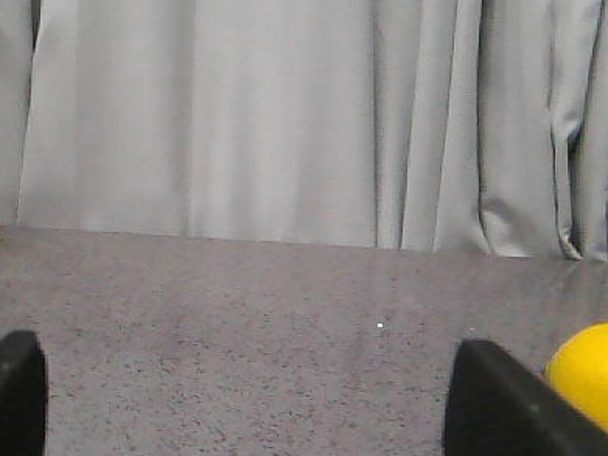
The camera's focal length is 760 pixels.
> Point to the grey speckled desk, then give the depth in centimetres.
(268, 341), 57.4 centimeters
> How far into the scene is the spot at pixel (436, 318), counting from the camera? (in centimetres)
I'd say 63.8 centimeters.
